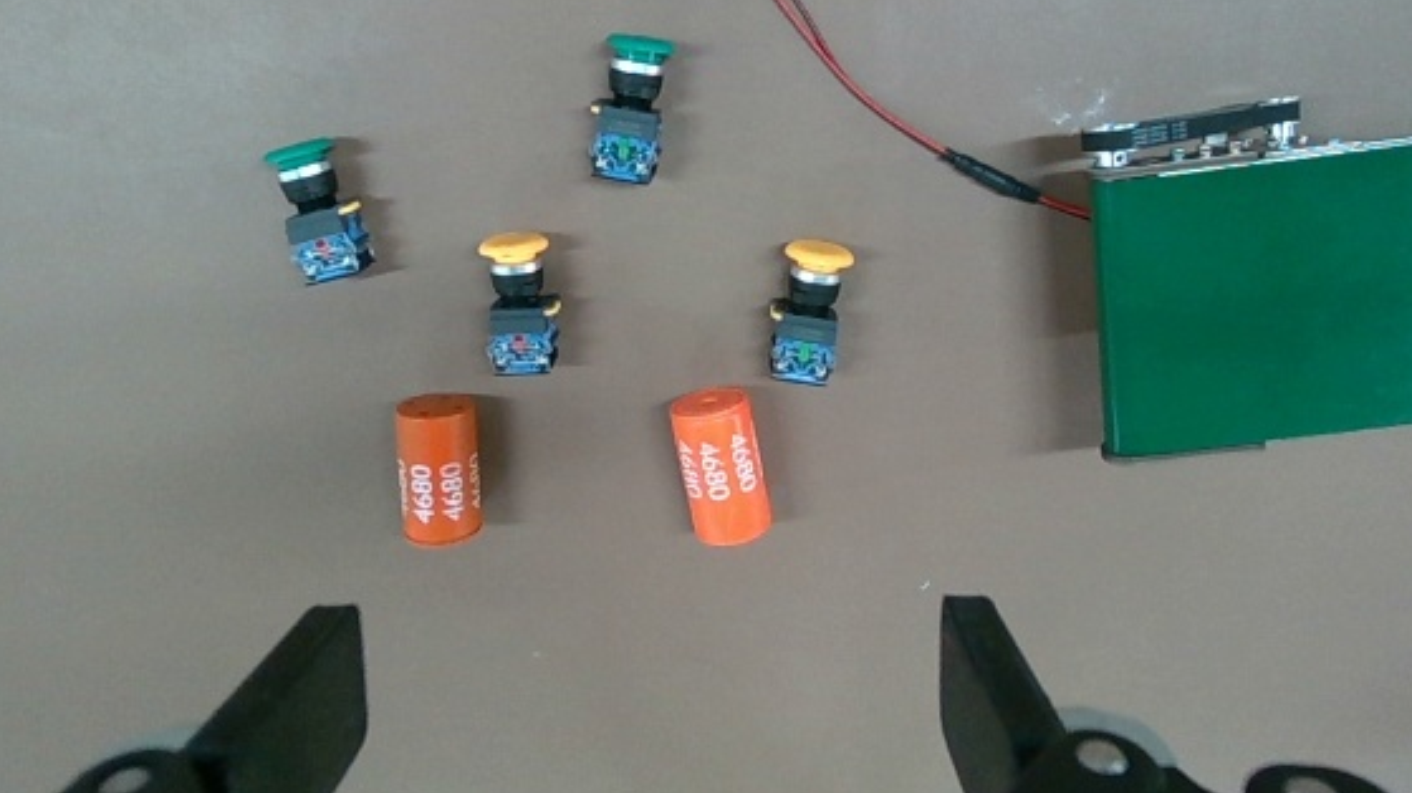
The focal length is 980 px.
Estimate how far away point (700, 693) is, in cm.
62.5
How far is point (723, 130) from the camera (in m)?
0.559
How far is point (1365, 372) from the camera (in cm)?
49.8
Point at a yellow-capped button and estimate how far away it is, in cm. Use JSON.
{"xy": [822, 256], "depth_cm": 54.1}
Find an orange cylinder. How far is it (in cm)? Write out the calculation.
Location: (716, 433)
Edges: (706, 389), (736, 543)
Size in pixels = sqrt((736 - 706)**2 + (543 - 389)**2) = 157 px
Real size ~ 8.9 cm
Depth = focal length * real size / size in pixels = 980 * 8.9 / 157 = 55.6 cm
